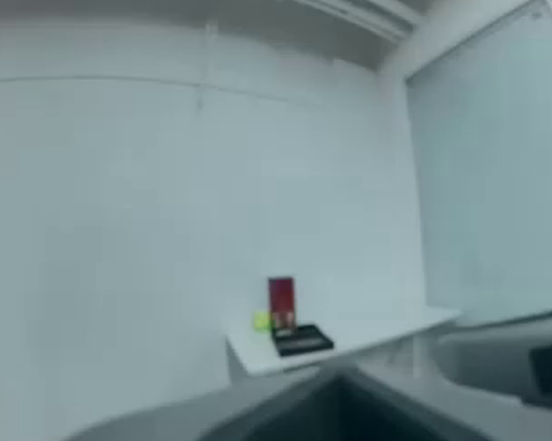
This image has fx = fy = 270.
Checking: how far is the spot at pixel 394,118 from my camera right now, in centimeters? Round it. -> That's 191 centimeters.
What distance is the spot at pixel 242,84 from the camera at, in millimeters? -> Its depth is about 1686 millimeters.
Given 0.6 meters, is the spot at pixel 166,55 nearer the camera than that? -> No
